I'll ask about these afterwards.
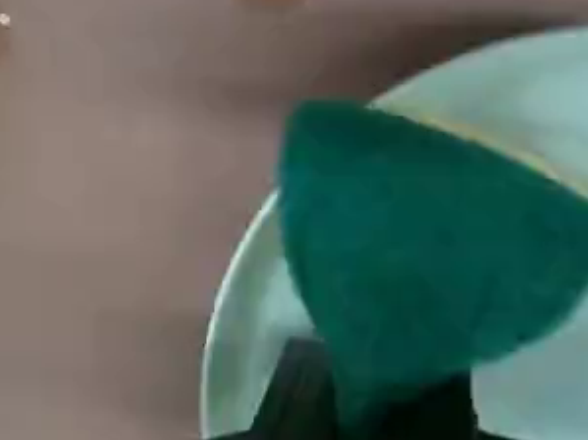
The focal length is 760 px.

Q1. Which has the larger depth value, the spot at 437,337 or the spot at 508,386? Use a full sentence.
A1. Of the two, the spot at 437,337 and the spot at 508,386, the farther is the spot at 508,386.

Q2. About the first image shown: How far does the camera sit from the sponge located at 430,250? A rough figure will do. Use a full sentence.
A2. Along the camera's viewing axis, the sponge located at 430,250 is 0.13 metres out.

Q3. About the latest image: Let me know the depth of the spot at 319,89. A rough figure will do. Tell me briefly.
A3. The spot at 319,89 sits 0.17 metres from the camera.

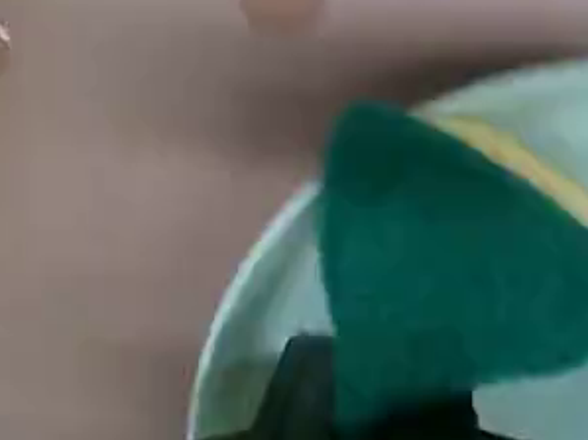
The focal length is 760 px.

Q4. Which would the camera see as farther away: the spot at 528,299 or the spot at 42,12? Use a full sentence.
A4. Of the pair the spot at 528,299 and the spot at 42,12, the one farther out is the spot at 42,12.

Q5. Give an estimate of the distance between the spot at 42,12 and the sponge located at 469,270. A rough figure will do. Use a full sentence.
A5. The spot at 42,12 and the sponge located at 469,270 sit about 0.11 metres from each other.

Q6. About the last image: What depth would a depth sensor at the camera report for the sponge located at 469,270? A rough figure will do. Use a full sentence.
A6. The distance from the camera to the sponge located at 469,270 is 0.13 metres.

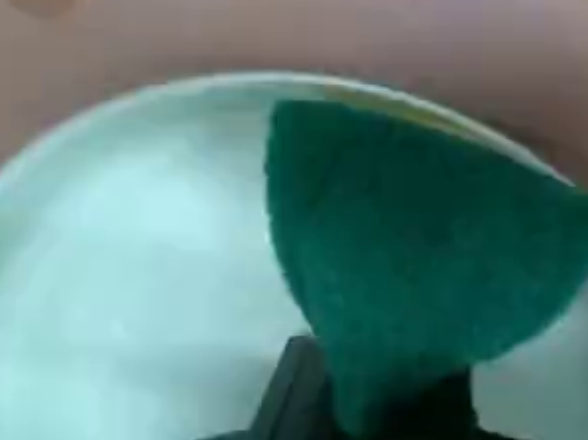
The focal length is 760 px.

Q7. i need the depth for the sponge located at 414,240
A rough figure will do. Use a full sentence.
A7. In camera coordinates, the sponge located at 414,240 has a depth of 0.13 metres.

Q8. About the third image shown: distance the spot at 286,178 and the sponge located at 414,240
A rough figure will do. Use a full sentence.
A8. The actual distance between the spot at 286,178 and the sponge located at 414,240 is close to 0.03 metres.

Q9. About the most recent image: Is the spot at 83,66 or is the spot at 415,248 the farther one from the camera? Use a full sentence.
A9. Between the spot at 83,66 and the spot at 415,248, the one lying at greater depth is the spot at 83,66.

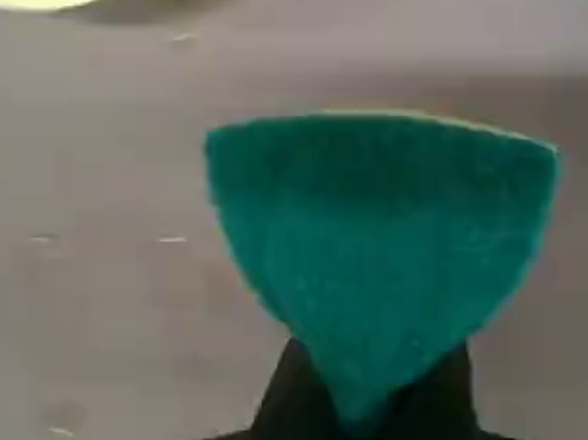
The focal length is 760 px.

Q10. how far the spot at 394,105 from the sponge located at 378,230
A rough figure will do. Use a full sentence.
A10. From the spot at 394,105 to the sponge located at 378,230 it is 0.11 metres.

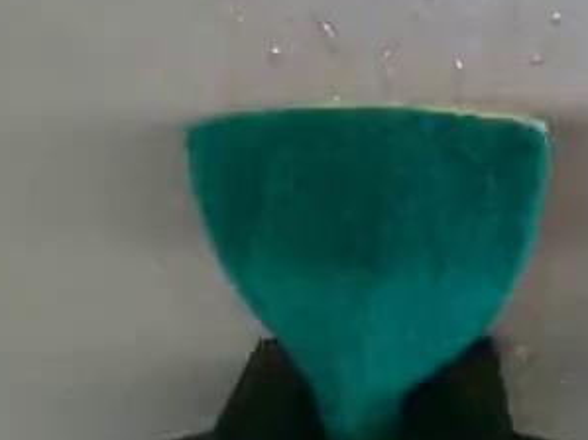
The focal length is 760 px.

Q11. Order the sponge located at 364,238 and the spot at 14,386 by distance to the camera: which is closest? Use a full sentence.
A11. Comparing how far the sponge located at 364,238 and the spot at 14,386 are from the camera, the nearer is the sponge located at 364,238.

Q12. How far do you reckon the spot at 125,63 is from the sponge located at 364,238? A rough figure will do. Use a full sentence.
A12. Between the spot at 125,63 and the sponge located at 364,238, the distance is 0.08 metres.

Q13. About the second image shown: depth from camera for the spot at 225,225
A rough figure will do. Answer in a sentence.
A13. The distance between the camera and the spot at 225,225 comes out to 0.18 metres.

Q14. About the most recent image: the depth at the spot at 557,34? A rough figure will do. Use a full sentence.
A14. In camera coordinates, the spot at 557,34 has a depth of 0.15 metres.

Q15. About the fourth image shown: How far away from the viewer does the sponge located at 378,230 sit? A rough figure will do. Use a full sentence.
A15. The range from the camera to the sponge located at 378,230 is 0.13 metres.

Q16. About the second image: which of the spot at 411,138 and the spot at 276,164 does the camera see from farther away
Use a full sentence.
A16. Between the spot at 411,138 and the spot at 276,164, the greater distance from the camera belongs to the spot at 276,164.

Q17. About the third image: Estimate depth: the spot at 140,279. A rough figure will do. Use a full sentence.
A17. The z-distance from the camera to the spot at 140,279 is 0.19 metres.

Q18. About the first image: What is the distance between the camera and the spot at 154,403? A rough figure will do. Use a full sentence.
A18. The estimated depth of the spot at 154,403 from the camera is 0.21 metres.

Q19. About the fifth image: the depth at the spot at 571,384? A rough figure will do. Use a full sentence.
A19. Judging by eye, the spot at 571,384 is 0.17 metres from the camera.

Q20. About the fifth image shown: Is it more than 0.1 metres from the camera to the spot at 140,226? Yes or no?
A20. yes

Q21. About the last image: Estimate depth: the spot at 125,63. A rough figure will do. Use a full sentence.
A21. The camera sees the spot at 125,63 at a depth of 0.18 metres.

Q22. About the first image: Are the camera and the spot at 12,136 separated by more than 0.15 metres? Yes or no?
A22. yes

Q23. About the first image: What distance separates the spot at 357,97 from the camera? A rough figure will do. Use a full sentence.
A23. From the lens, the spot at 357,97 is about 0.17 metres away.

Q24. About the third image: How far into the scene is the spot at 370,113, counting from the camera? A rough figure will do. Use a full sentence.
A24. The camera sees the spot at 370,113 at a depth of 0.15 metres.

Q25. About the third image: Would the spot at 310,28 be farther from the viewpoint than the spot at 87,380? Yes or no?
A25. no

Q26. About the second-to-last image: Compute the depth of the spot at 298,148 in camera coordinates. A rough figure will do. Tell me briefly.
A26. The depth of the spot at 298,148 is 0.14 metres.

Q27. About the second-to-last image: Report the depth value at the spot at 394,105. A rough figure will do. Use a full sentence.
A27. The spot at 394,105 has a depth from the camera of 0.24 metres.

